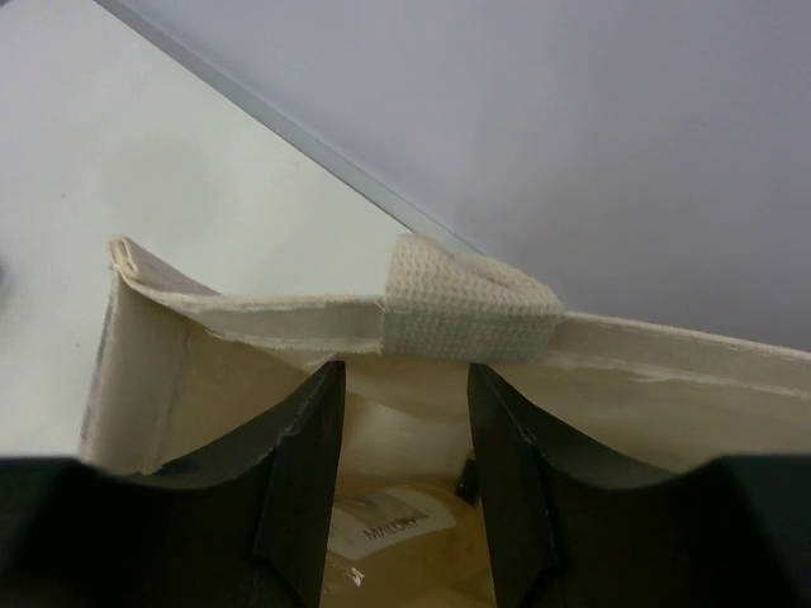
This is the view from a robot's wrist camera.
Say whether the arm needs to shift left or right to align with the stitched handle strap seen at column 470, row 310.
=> right
